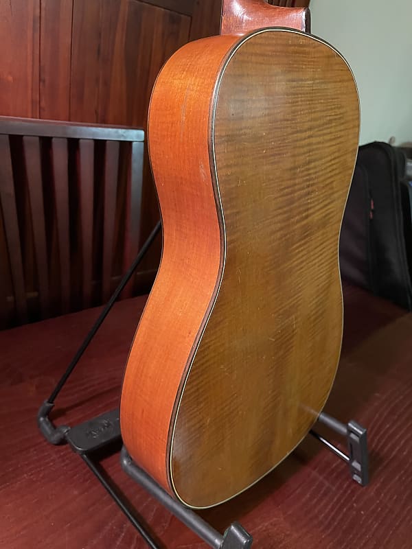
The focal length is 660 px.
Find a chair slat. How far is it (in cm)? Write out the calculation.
Position in the image: (38, 216)
Edges: (31, 136), (46, 315)
Size in the image = √((46 - 31)² + (315 - 136)²) = 180 px
Physical size ≈ 30.0 cm
Depth = focal length × physical size / size in the image = 660 × 30.0 / 180 = 110.0 cm
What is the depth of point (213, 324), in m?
0.764
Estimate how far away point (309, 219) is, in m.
0.854
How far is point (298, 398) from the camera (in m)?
0.927
